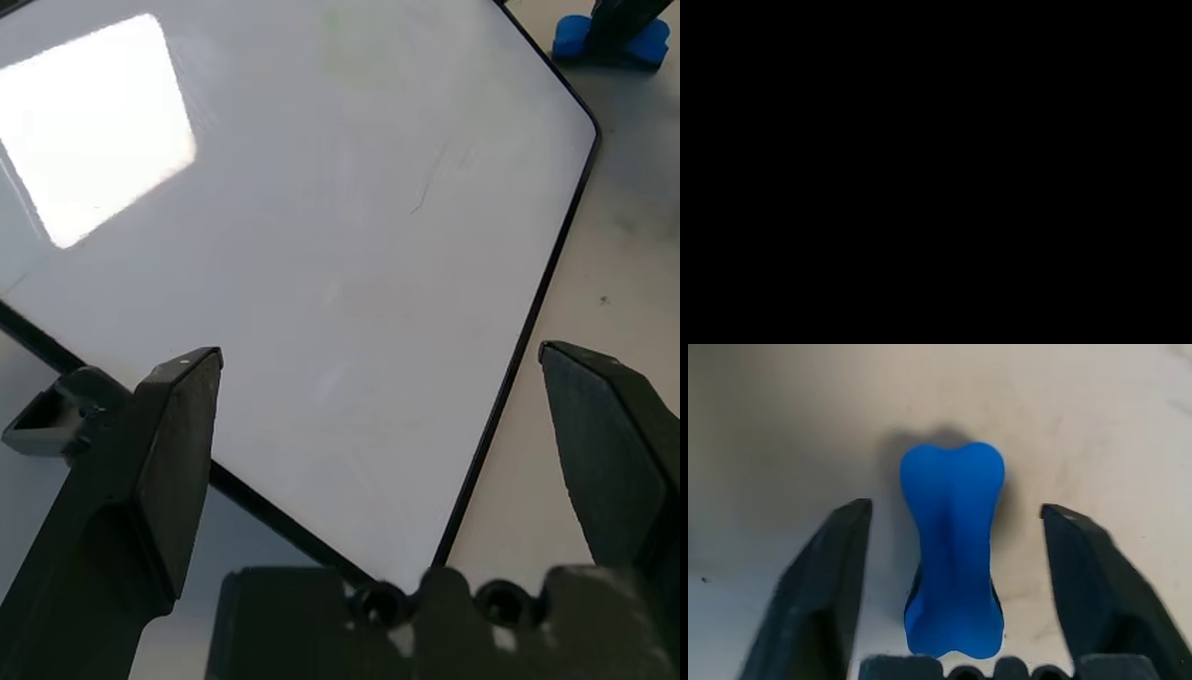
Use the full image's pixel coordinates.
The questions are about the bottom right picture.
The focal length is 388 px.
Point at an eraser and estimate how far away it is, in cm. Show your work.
Location: (954, 547)
Edges: (952, 448), (952, 651)
Size in pixels = 651 - 448 = 203 px
Actual size: about 5.9 cm
Depth = focal length * actual size / size in pixels = 388 * 5.9 / 203 = 11.3 cm
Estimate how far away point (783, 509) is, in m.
0.131
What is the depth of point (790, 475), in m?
0.131
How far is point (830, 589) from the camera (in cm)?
7.4
